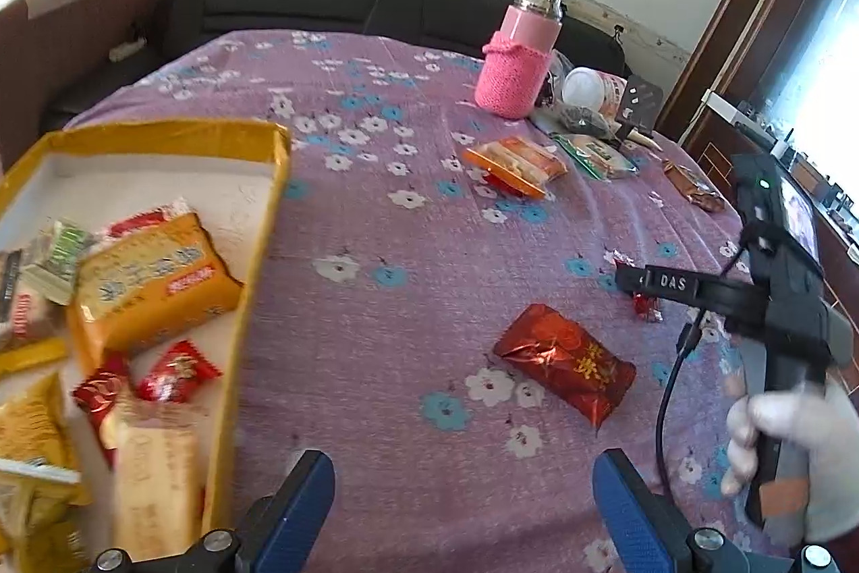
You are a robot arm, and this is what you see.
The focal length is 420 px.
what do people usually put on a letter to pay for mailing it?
a postage stamp
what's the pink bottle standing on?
it's standing on a purple cloth with a flower pattern.
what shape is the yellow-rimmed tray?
it looks rectangular, with straight sides.
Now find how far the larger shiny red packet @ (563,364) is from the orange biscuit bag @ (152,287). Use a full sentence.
distance from the orange biscuit bag @ (152,287) to the larger shiny red packet @ (563,364) is roughly 0.215 m
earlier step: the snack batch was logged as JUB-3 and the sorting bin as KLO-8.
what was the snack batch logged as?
the snack batch was logged as JUB-3.
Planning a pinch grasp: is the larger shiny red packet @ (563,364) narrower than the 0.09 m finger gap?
yes
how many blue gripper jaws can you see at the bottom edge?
there are two blue gripper jaws.
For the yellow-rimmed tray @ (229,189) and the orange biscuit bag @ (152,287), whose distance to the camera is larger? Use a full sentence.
Between the orange biscuit bag @ (152,287) and the yellow-rimmed tray @ (229,189), the one that lies farther from the camera is the yellow-rimmed tray.
